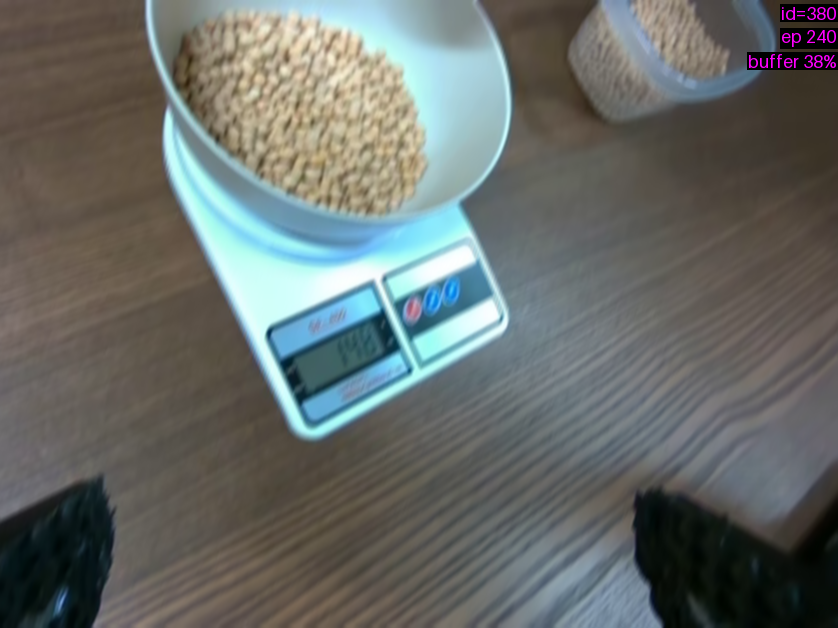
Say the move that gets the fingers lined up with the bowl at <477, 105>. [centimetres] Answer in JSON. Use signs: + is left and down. {"left_cm": -4.7, "down_cm": -4.1}
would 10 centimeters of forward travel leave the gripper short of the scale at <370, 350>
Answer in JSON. {"answer": true}
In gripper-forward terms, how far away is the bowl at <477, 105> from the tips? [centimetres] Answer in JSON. {"answer_cm": 23.9}
